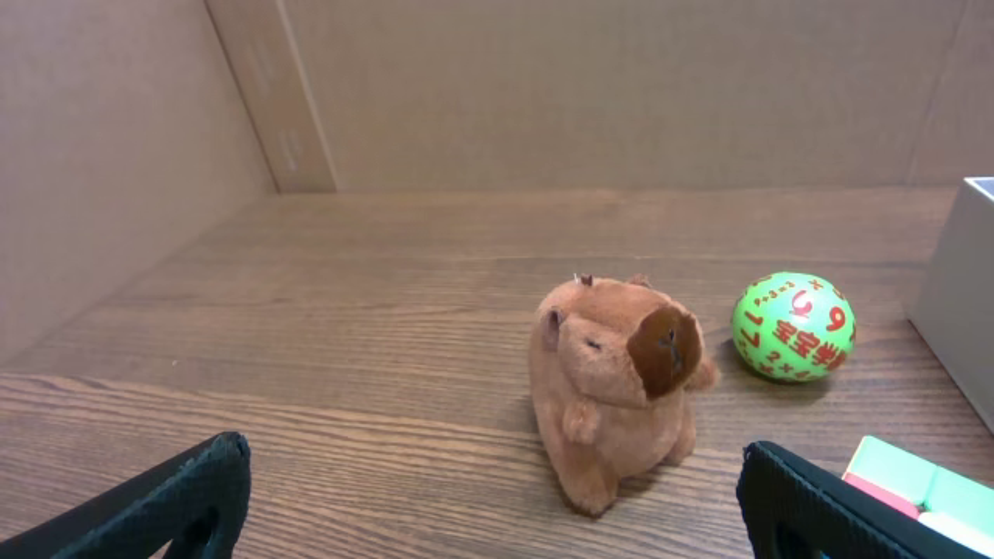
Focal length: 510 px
Question: Starting at the brown plush animal and applying the offset to the green ball twice, on which side of the green ball do you land, right or left?
Answer: right

Question: Explaining to a person looking back at the camera: is the green ball on their left or right relative to the brown plush animal?
Answer: left

